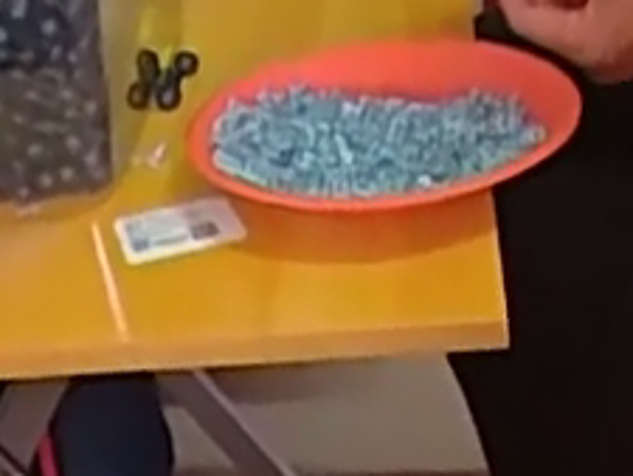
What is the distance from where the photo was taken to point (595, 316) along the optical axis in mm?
925

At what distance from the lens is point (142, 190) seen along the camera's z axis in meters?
0.85

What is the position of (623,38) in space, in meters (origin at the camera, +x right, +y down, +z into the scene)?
(0.162, -0.106, 0.871)

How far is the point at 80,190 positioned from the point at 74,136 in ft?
0.11

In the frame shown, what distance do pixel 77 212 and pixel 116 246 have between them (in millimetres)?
48

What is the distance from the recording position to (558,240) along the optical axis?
913mm

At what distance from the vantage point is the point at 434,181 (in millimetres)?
771

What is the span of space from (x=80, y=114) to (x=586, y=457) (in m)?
0.36

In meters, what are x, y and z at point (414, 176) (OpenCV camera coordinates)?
(0.046, -0.029, 0.775)

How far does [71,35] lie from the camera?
0.78 metres

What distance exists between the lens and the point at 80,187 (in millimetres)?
832

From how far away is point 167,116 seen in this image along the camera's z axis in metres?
0.93

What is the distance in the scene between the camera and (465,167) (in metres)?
0.79

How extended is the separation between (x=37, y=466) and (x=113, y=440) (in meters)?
0.06

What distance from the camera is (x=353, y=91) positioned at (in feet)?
2.95

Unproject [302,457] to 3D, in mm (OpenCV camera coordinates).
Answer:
(-13, 188, 1420)
